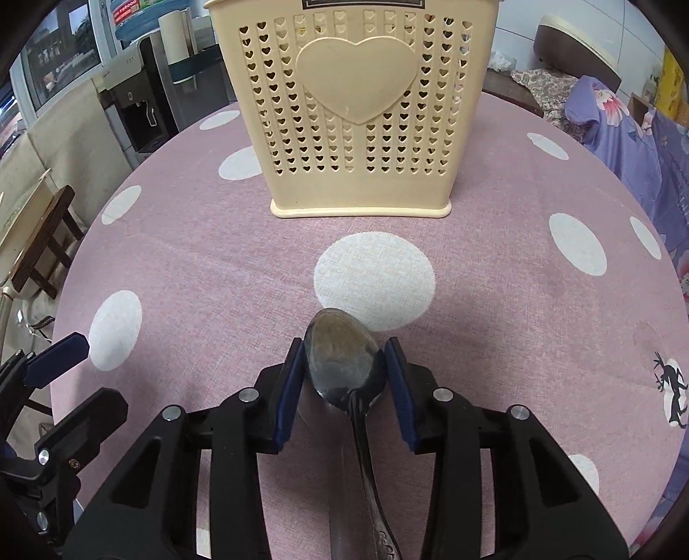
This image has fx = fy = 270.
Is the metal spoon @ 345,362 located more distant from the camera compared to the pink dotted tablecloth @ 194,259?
No.

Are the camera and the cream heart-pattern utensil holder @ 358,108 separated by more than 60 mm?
Yes.

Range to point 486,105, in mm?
325 mm.

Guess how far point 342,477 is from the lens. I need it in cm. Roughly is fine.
9 cm.

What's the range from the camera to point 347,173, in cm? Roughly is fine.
15 cm.

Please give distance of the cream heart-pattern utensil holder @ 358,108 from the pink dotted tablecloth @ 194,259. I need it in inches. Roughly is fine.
6 in.

